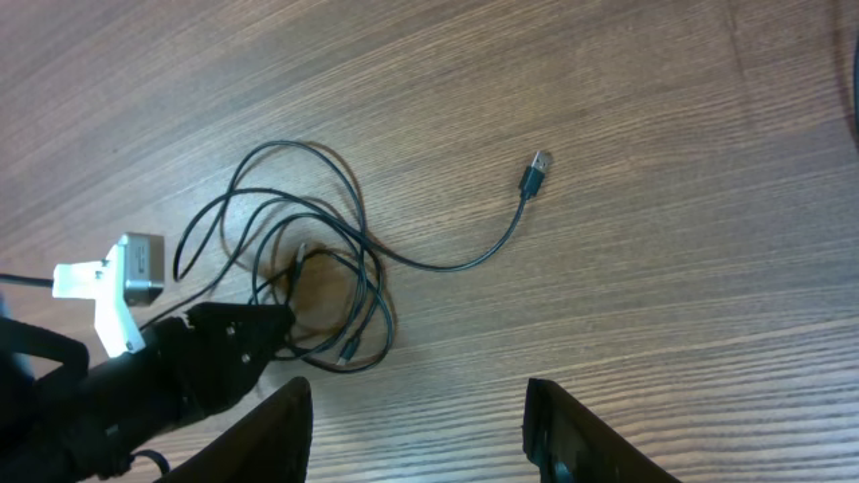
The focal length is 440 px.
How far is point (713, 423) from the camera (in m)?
0.285
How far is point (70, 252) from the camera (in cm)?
44.7
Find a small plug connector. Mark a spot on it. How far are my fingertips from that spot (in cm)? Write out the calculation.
Where the fingertips would meet: pixel (424, 400), depth ~ 9.5 cm
Small plug connector: pixel (534, 172), depth ~ 30.6 cm
Ahead = object depth - fingertip depth = 30.6 - 9.5 = 21.1 cm
Right of the fingertips ~ 7.7 cm
Down from the fingertips ~ -8.3 cm
Total distance = sqrt(ahead**2 + right**2 + down**2) = sqrt(21.1**2 + 7.7**2 + (-8.3)**2) = 23.9 cm
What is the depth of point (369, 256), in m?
0.351
